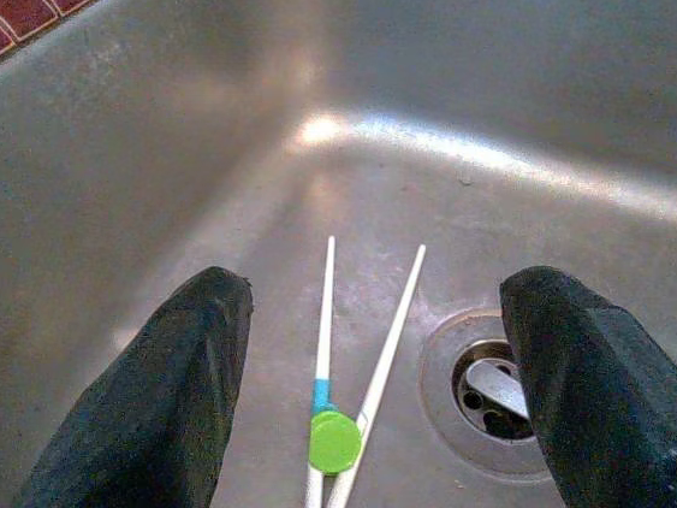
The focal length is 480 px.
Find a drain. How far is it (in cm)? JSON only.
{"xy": [481, 431], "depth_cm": 23.2}
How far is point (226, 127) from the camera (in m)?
0.274
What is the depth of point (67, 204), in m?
0.199
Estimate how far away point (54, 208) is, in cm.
19.4
